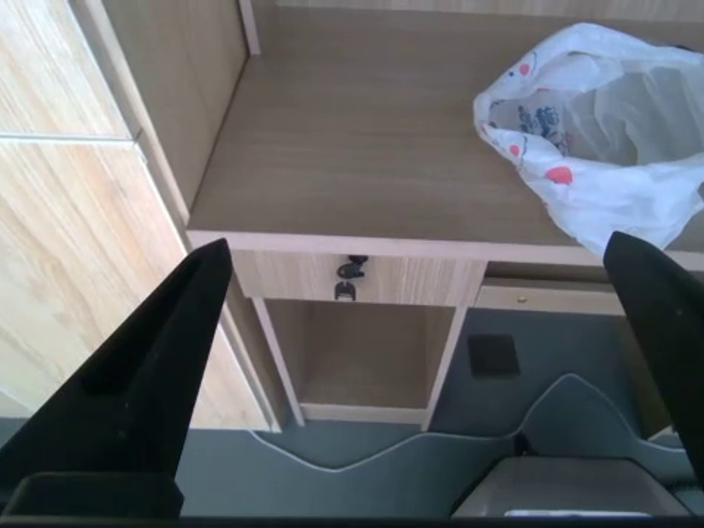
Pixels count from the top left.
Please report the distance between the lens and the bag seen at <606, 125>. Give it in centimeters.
Around 58.2 centimeters
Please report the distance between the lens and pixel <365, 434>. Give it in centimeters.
Around 106.6 centimeters
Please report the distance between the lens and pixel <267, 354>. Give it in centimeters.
Around 83.4 centimeters
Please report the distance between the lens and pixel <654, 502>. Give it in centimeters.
Around 78.0 centimeters
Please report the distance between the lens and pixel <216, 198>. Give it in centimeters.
Around 51.7 centimeters
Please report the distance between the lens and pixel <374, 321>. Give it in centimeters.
Around 108.6 centimeters
